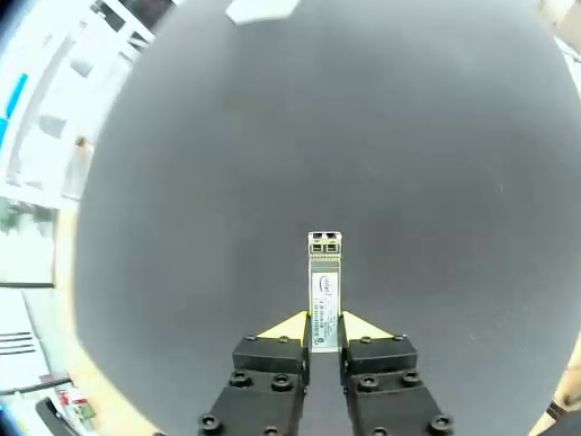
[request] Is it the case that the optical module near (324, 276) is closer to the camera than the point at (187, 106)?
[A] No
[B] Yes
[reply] B
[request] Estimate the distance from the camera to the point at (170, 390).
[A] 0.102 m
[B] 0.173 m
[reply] B
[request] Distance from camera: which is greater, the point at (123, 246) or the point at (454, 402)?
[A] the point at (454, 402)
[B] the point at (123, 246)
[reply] B
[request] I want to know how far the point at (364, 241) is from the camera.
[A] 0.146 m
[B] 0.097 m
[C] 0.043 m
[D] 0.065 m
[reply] A
